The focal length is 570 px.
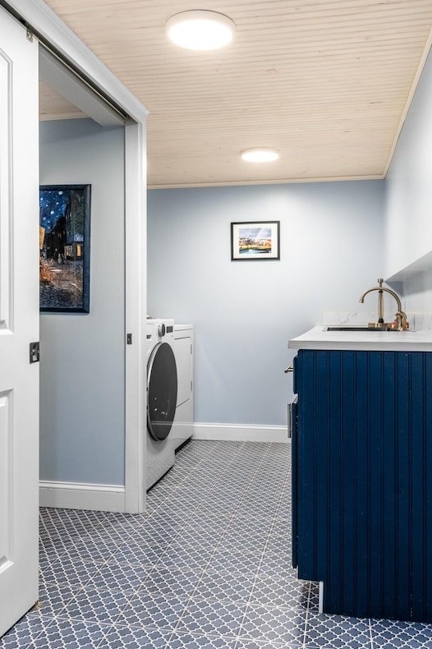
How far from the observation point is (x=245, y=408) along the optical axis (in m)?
4.67

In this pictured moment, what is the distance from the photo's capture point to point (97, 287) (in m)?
3.00

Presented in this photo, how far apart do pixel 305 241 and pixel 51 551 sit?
3.00m

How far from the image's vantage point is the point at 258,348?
15.2 feet

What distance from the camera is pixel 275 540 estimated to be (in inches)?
101

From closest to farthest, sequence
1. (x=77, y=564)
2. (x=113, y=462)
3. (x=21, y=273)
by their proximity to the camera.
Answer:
(x=21, y=273), (x=77, y=564), (x=113, y=462)

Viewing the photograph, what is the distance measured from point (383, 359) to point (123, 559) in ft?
4.46

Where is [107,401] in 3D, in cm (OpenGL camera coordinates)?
(-57, -40, -300)

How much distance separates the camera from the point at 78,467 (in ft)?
10.0

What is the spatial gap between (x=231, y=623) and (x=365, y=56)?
7.43 feet

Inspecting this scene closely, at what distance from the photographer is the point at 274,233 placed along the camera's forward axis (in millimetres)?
4572

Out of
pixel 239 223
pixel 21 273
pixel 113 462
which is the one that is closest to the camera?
pixel 21 273

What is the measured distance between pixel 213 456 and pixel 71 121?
2.45 m

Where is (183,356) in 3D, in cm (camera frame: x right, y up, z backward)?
(-24, -24, -428)

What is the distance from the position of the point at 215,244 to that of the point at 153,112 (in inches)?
66.9

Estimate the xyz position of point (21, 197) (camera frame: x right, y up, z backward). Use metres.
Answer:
(-0.65, 0.43, -1.89)

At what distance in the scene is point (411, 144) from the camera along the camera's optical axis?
2.82 m

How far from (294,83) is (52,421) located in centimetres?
215

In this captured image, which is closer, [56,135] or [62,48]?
[62,48]

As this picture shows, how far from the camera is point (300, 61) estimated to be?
2.45m

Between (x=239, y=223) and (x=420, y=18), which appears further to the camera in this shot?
(x=239, y=223)

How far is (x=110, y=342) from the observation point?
9.82ft

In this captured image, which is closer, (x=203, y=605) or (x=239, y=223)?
(x=203, y=605)
